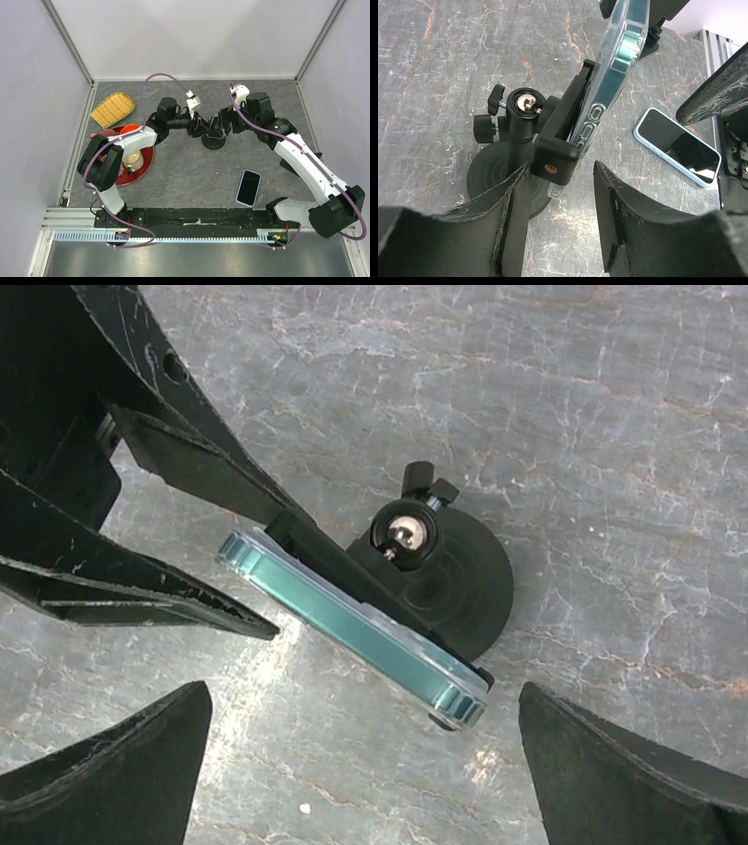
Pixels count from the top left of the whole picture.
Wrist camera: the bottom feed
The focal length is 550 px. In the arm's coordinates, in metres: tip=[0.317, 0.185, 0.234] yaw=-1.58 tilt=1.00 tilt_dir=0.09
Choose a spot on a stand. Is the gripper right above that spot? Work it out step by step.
Stand: at (476, 591)
Going straight down, the gripper lands at: (416, 693)
Gap right in the picture ≈ 0.040 m
Gap up in the picture ≈ 0.065 m
Picture right, in the arm's axes = (cos(yaw), sin(yaw)) = (cos(-1.58), sin(-1.58)) = (-0.009, -1.000)
Picture up, in the arm's axes = (-sin(yaw), cos(yaw)) = (1.000, -0.009)
Move = gap right × picture right + gap up × picture up = 0.040 × (-0.009, -1.000) + 0.065 × (1.000, -0.009) = (0.065, -0.041) m
Goal = tip + move = (0.317, 0.185) + (0.065, -0.041) = (0.382, 0.144) m
Length of the move = √(0.065² + (-0.041)²) = 0.077 m
Lined up (within 0.02 m)? 0.077 ≥ 0.02, so no
